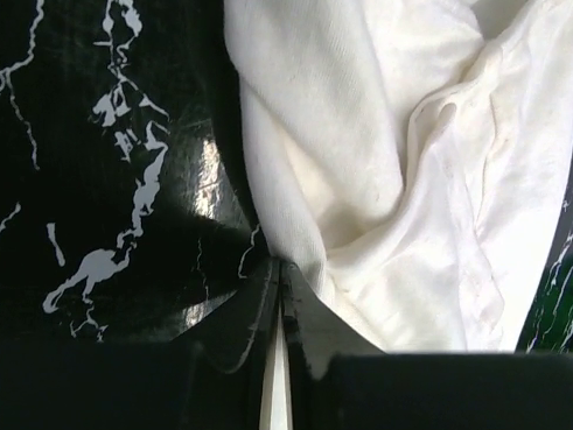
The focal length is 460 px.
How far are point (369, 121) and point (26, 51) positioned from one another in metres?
0.087

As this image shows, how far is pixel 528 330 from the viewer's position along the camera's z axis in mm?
382

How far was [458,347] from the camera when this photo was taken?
20.4 cm

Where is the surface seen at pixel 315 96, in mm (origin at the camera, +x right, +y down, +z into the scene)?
(8, -32, 123)

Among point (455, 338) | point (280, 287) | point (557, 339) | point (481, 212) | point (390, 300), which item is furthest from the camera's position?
point (557, 339)

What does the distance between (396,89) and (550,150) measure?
133mm

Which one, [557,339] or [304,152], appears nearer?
[304,152]

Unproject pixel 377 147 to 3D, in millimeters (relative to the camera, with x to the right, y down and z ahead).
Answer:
(27, -20, 137)

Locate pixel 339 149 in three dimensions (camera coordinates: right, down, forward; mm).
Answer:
(15, -19, 134)

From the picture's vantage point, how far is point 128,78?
10.2 centimetres

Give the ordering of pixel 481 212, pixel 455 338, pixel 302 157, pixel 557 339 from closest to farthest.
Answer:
1. pixel 302 157
2. pixel 455 338
3. pixel 481 212
4. pixel 557 339

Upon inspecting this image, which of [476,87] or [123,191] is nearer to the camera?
[123,191]

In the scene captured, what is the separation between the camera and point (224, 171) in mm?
129

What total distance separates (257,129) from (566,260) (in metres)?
0.368

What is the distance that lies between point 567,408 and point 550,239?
280mm

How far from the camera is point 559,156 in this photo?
0.249m

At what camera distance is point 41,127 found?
0.094 metres

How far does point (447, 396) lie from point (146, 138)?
9.5 centimetres

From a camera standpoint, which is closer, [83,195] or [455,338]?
[83,195]

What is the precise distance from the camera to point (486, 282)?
0.239 m

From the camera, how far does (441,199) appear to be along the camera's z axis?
0.176m

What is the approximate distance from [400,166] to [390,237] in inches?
1.05

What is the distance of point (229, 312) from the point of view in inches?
3.71
